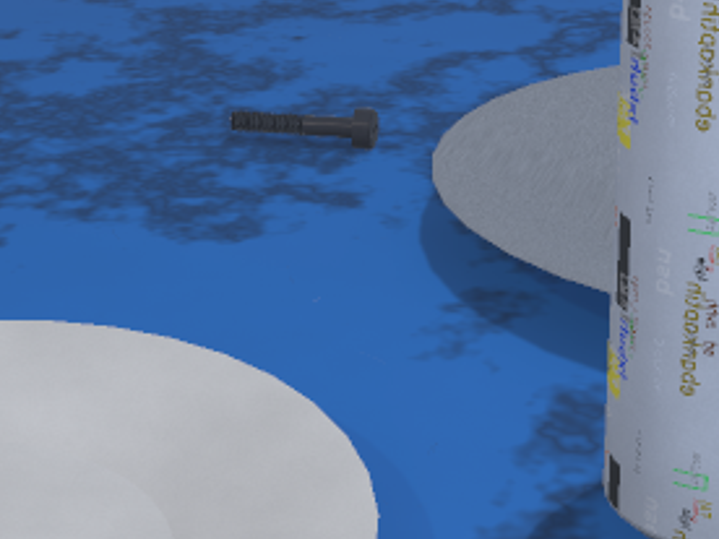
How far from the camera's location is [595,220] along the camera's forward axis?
0.56 m

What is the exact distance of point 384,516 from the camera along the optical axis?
0.40 meters

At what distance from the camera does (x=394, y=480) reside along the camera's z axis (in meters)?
0.42

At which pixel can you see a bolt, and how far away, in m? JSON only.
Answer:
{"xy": [313, 126], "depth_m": 0.637}

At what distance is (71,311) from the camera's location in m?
0.51
